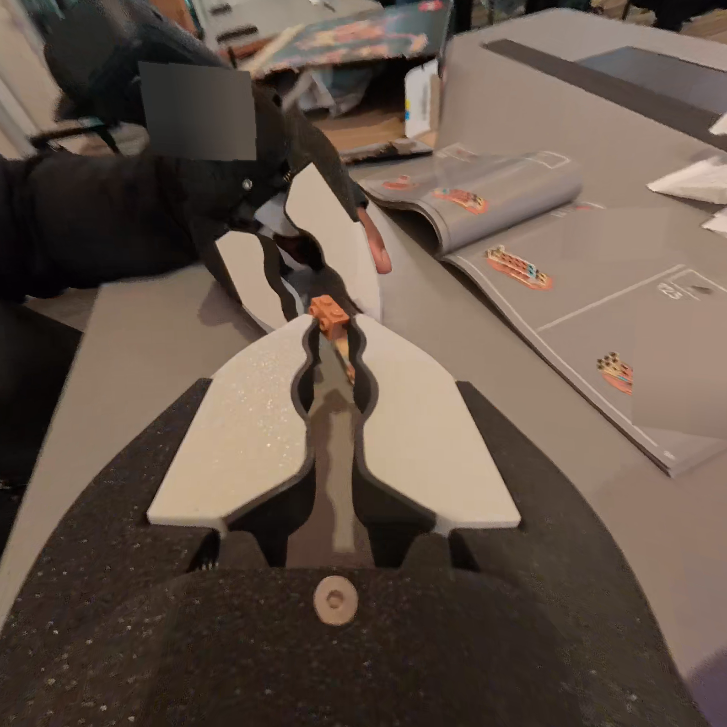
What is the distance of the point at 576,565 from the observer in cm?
6.2

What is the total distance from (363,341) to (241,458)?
5.3 cm

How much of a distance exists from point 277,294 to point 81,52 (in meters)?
0.12

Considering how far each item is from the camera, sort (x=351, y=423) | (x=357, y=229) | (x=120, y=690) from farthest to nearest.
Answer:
(x=351, y=423) > (x=357, y=229) > (x=120, y=690)

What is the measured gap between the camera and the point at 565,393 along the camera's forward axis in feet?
0.70

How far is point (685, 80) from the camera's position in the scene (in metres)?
0.43

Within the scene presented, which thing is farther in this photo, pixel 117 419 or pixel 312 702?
pixel 117 419

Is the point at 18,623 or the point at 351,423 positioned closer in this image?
the point at 18,623

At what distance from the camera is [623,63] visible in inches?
18.96

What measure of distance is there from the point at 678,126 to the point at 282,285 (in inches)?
16.76

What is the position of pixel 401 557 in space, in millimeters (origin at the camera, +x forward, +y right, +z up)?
(172, 16, -86)

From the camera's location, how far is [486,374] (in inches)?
8.91

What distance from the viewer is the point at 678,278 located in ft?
0.82

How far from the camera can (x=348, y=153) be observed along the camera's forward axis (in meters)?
0.39

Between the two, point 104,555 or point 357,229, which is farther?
point 357,229

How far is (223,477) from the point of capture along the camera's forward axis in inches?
2.72

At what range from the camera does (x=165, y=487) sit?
6.6 centimetres

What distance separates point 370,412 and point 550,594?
45 mm

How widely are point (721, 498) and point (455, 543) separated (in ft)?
0.59

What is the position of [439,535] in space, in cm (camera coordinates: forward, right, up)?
(6.5, 1.2, -2.9)

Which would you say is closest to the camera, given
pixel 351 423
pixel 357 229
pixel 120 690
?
pixel 120 690

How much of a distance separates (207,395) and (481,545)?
0.214 feet

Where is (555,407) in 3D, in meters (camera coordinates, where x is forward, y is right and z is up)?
(0.209, 0.102, -0.023)
